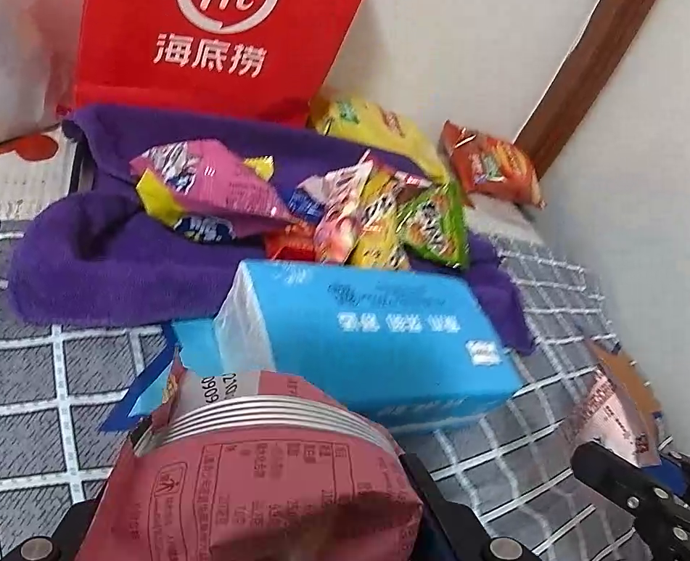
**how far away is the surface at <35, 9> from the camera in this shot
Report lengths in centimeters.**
It's roughly 25.3 cm from the lens.

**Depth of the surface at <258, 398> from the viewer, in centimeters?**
The depth is 9.6 cm.

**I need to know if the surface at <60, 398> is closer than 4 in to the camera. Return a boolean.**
False

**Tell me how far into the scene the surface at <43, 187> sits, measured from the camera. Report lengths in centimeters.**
It's about 27.0 cm away.

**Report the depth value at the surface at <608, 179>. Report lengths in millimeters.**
The depth is 630 mm.

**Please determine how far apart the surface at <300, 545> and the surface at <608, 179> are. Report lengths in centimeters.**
Just about 74.3 cm.

